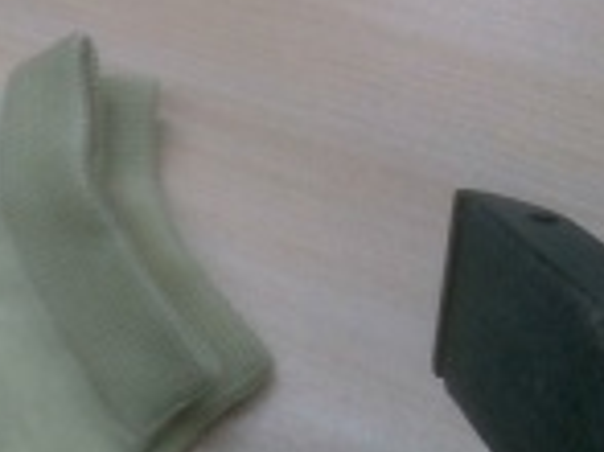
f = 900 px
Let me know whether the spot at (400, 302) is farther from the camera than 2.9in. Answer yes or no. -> Yes.
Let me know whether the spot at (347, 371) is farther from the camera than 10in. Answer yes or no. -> No.
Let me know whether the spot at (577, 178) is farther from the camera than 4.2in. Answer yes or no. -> Yes.
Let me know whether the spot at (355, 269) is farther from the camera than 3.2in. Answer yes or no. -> Yes.
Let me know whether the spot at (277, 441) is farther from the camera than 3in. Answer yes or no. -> Yes.
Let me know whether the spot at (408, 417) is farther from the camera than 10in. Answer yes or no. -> No.
